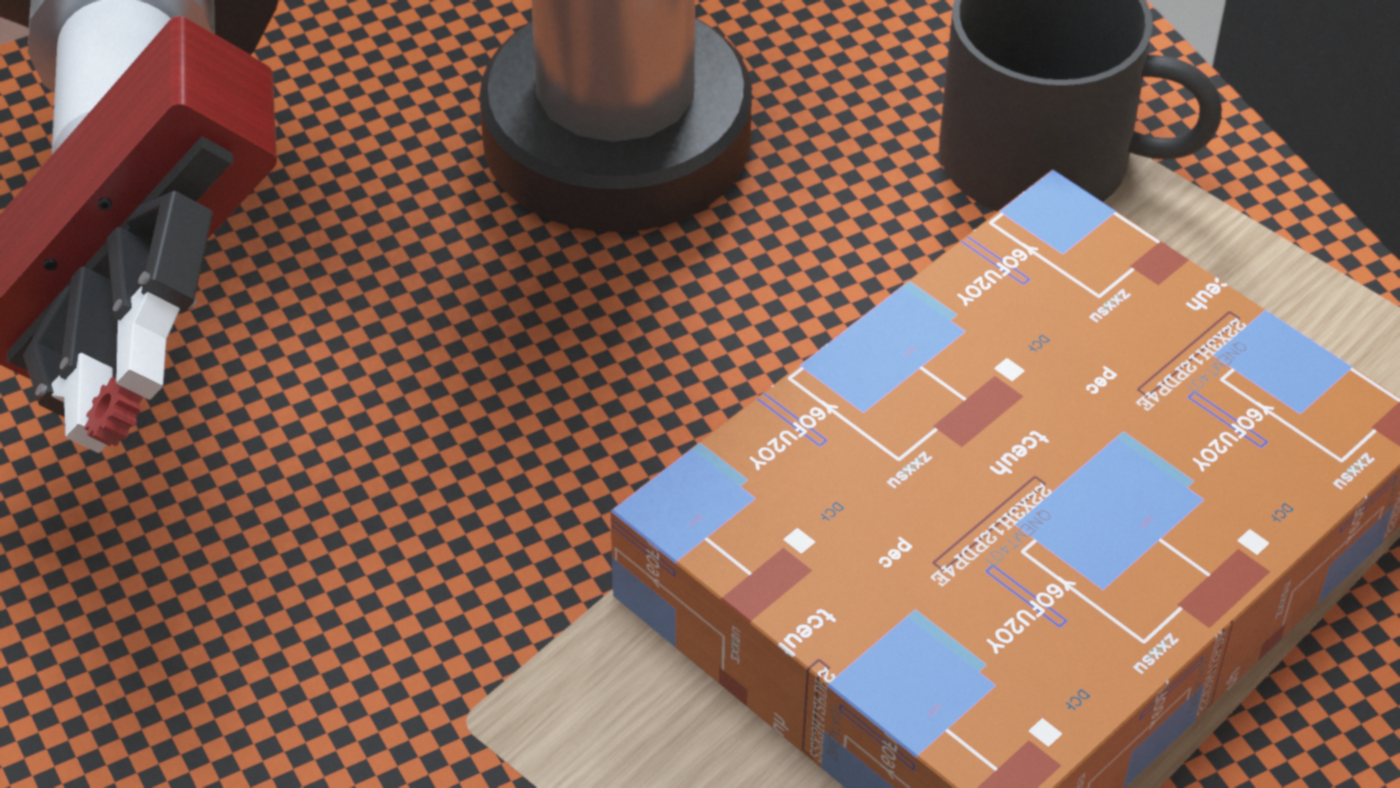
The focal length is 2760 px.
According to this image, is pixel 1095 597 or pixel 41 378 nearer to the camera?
pixel 41 378

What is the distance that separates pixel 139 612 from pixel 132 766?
0.072 meters

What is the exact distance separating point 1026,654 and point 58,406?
35.7 centimetres

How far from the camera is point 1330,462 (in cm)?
106.4

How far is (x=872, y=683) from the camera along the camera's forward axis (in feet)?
3.268

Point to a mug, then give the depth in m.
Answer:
(1056,118), 1.179 m

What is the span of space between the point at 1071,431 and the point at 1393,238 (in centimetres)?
70.3

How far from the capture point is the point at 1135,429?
1.074 metres

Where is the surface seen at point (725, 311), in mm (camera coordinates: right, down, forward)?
(11, -36, 1189)

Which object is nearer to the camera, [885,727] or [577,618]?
[885,727]

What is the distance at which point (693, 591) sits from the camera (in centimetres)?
103.4

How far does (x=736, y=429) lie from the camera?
1073 millimetres

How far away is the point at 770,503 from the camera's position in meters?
1.049

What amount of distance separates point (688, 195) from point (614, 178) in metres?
0.037

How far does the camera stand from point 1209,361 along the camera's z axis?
1.097m

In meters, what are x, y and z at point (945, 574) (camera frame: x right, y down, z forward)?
(0.092, 0.067, 1.028)

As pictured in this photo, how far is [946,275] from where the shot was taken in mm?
1127
